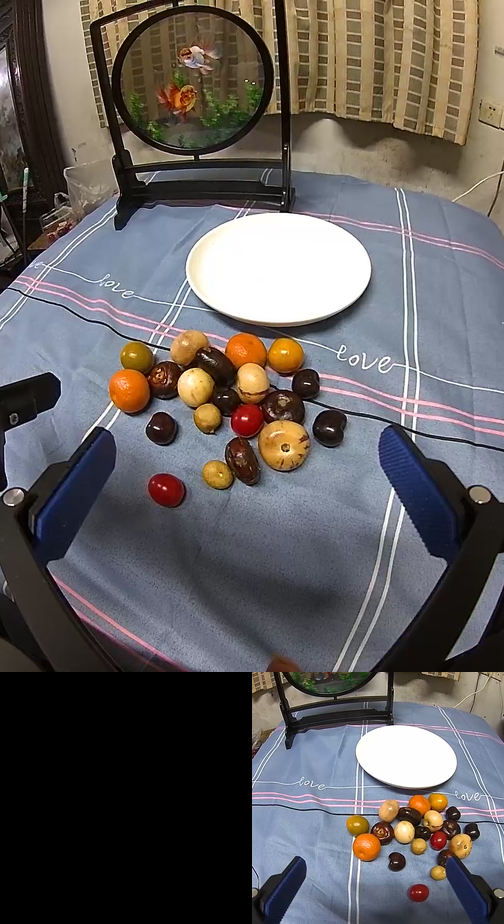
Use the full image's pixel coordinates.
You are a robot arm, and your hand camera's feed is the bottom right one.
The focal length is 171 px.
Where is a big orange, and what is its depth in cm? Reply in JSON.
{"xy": [366, 847], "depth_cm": 26.4}
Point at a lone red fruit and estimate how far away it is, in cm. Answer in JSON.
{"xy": [419, 892], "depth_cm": 23.3}
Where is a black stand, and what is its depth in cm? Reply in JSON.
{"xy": [335, 701], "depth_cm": 44.6}
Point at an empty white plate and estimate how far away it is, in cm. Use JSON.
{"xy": [406, 756], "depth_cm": 43.2}
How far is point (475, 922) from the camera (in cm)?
6.0
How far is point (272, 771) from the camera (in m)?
0.412
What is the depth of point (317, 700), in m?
0.991
